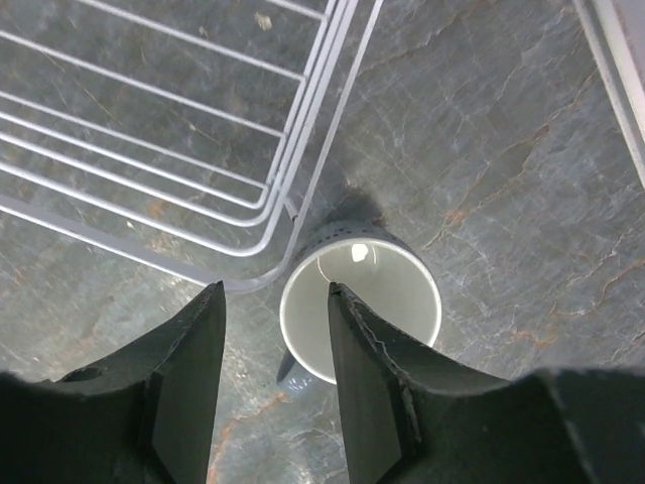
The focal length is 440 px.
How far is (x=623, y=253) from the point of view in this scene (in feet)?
0.911

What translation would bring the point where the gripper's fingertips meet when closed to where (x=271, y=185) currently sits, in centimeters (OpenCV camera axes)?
(-1.5, -5.1, 11.2)

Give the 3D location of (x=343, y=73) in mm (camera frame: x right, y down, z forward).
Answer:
(11, -95, 248)

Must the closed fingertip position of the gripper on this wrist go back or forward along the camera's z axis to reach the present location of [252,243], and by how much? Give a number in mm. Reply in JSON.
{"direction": "forward", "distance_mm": 121}

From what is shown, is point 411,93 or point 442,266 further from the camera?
point 442,266

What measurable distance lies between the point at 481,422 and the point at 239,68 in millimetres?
241

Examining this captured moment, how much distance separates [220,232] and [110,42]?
4.97 inches

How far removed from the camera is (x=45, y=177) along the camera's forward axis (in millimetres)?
255

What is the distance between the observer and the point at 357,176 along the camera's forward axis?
26.2 centimetres

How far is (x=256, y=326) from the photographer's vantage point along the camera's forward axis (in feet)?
0.925

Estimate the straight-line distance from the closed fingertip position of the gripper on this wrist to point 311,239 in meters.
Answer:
0.122

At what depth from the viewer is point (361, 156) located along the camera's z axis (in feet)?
0.849

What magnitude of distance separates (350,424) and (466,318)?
0.203m

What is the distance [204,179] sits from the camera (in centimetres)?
25.9

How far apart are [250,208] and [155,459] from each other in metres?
0.210

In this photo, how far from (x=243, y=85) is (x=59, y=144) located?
0.119 metres

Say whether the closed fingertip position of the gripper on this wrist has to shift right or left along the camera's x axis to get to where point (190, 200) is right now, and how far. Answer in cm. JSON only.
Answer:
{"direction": "left", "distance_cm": 6.5}

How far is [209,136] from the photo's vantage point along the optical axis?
0.253 meters

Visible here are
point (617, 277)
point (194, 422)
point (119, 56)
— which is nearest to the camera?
point (194, 422)

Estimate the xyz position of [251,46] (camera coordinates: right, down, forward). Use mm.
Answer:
(-40, -110, 242)

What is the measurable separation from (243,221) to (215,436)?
15.6cm

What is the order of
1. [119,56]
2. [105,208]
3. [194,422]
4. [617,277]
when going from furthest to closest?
[617,277] → [105,208] → [119,56] → [194,422]

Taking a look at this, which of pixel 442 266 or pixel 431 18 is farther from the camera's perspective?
pixel 442 266

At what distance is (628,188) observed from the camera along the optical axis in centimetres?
26.8

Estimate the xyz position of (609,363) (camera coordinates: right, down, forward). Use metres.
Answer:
(0.182, 0.078, 0.295)

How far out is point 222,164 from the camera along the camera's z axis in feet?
0.844
